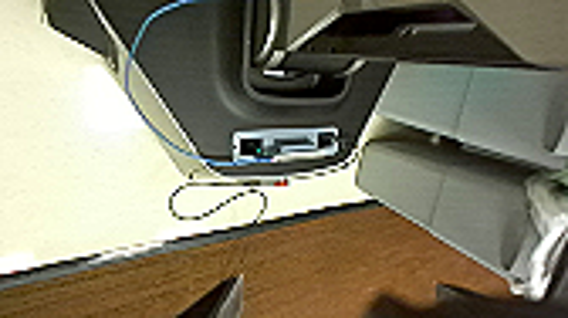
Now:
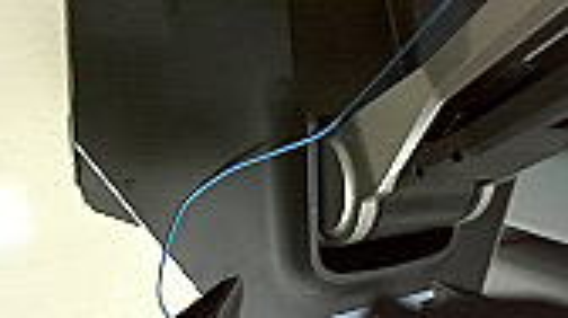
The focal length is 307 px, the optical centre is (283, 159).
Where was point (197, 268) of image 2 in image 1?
[156, 73]
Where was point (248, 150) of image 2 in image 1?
out of view
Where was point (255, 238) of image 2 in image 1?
[201, 58]
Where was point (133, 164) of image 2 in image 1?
out of view
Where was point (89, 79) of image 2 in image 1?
out of view
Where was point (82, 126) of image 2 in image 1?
out of view
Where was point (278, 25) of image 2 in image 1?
out of view
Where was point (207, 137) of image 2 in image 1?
out of view
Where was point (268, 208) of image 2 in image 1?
[213, 36]
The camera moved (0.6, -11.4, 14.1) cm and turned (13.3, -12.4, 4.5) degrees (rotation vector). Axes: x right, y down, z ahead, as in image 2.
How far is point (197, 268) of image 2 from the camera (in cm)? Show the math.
Same point in image 1: (156, 73)
Lens distortion: small
With the camera's turn undone = (156, 73) rotated by (-13.3, 12.4, -4.5) degrees = (228, 156)
Disparity in y = 156 - 268 = -112 px
Pixels from centre = 156 - 159 = -3 px
Depth = (focal length * move down - pixels from centre * move ahead) / disparity = (307 * (-11.4) - (-3) * 14.1) / (-112) = (-3499.8 - (-42.3)) / (-112) = -3457.5 / (-112) = 30.9 cm
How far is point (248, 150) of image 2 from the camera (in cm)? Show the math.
Same point in image 1: out of view, so can't triangulate
Depth ≈ 32.7 cm
